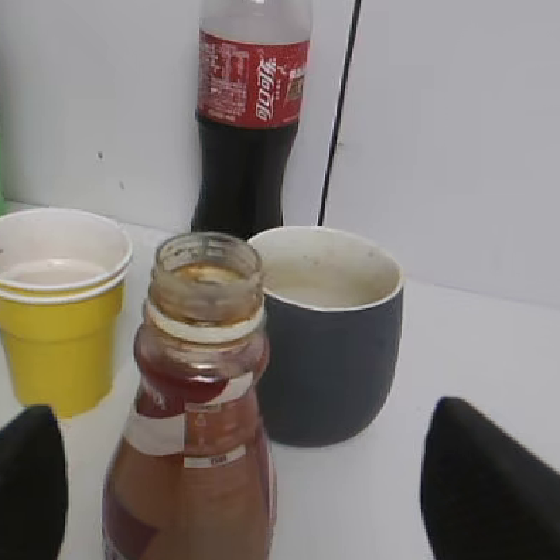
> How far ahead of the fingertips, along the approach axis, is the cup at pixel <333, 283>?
Around 9.1 in forward.
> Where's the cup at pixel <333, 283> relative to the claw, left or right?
My answer: right.
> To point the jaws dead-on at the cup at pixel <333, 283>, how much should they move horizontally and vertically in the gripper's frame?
Move 1.9 in right and 2.4 in down.
